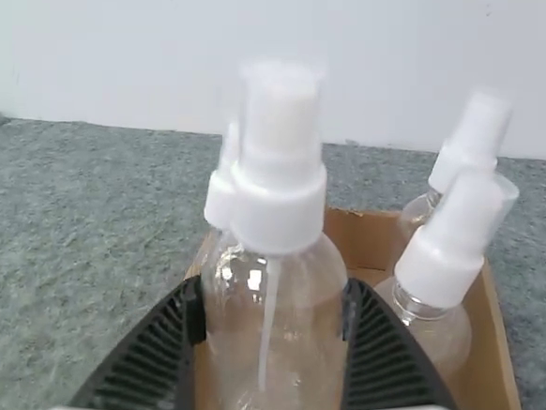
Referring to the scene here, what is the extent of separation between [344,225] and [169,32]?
260 millimetres

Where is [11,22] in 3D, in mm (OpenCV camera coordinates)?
(-260, -182, 431)

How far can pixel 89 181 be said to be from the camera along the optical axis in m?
0.376

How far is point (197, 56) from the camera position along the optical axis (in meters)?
0.414

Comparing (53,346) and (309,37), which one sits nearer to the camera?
(53,346)

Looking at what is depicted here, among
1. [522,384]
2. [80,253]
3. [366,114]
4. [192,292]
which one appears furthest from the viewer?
[366,114]

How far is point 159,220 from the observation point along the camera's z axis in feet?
1.091

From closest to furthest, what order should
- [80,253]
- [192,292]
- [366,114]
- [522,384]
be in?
1. [192,292]
2. [522,384]
3. [80,253]
4. [366,114]

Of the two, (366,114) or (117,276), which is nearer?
(117,276)

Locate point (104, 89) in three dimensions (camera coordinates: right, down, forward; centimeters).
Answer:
(-17.8, -12.2, 45.9)

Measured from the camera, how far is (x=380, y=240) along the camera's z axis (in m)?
0.277

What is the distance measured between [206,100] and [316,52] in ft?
0.411

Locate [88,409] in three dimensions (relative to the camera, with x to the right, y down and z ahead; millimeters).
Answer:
(-33, 37, 77)

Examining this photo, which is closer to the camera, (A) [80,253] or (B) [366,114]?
(A) [80,253]

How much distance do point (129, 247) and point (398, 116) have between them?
0.274 metres

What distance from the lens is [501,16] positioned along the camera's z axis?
334mm

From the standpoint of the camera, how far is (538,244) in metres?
0.308

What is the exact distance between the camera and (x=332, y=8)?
1.177ft

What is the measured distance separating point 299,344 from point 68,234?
0.812 ft

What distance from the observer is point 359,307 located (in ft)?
0.379

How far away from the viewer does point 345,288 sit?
13.0 centimetres

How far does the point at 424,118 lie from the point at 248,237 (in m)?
0.342

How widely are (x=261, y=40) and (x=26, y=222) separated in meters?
0.248
